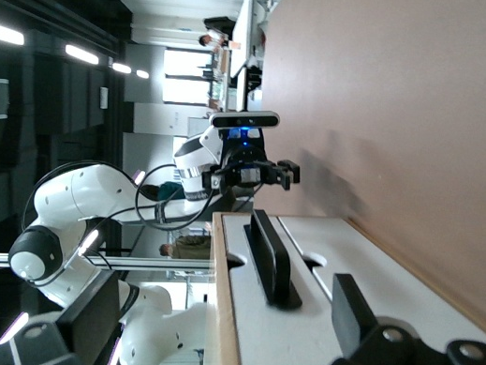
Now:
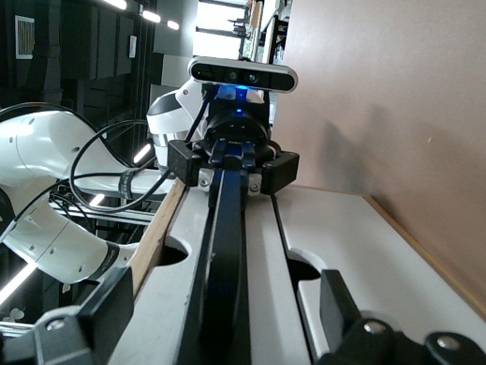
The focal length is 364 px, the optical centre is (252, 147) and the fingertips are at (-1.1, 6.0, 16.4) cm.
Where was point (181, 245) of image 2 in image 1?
[237, 257]
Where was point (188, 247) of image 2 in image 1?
[243, 258]
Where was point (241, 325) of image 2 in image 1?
[292, 291]
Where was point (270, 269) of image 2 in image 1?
[296, 264]
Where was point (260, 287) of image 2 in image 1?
[294, 273]
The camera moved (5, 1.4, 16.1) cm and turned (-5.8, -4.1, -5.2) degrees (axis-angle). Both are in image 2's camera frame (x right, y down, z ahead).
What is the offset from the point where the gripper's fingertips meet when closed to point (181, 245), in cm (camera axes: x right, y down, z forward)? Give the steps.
Match in image 1: (237, 257)
Lens distortion: small
Corrected for the turn = (237, 257) rotated by (5.8, 4.1, 5.2) degrees = (255, 217)
Parallax in x = 255 - 181 = 74 px
Pixels from centre = 255 - 252 = 3 px
Depth = (focal length * move right - pixels from centre * move ahead) / parallax = (364 * 5 - 3 * 16.1) / 74 = (1820 - 48.3) / 74 = 1771.7 / 74 = 23.9 cm
Right of the camera = (x - centre x) * depth / focal length = (181 - 252) * 23.9 / 364 = -4.7 cm
Down from the camera = (y - centre y) * depth / focal length = (245 - 147) * 23.9 / 364 = 6.4 cm
From the fingertips = (right, down, depth) - fingertips = (-4.7, 6.4, 23.9) - (-1.1, 6.0, 16.4) = (-3.6, 0.4, 7.5) cm
Would closing now pinch that exact spot? no
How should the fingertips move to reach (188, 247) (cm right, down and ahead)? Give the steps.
Match in image 1: (243, 258)
Lens distortion: small
Corrected for the turn = (243, 258) rotated by (5.8, 4.1, 5.2) degrees = (261, 219)
Parallax in x = 261 - 188 = 73 px
Pixels from centre = 261 - 252 = 9 px
Depth = (focal length * move right - pixels from centre * move ahead) / parallax = (364 * 5 - 9 * 16.1) / 73 = (1820 - 144.9) / 73 = 1675.1 / 73 = 22.9 cm
Right of the camera = (x - centre x) * depth / focal length = (188 - 252) * 22.9 / 364 = -4.0 cm
Down from the camera = (y - centre y) * depth / focal length = (247 - 147) * 22.9 / 364 = 6.3 cm
From the fingertips = (right, down, depth) - fingertips = (-4.0, 6.3, 22.9) - (-1.1, 6.0, 16.4) = (-2.9, 0.3, 6.5) cm
Would closing now pinch that exact spot? no
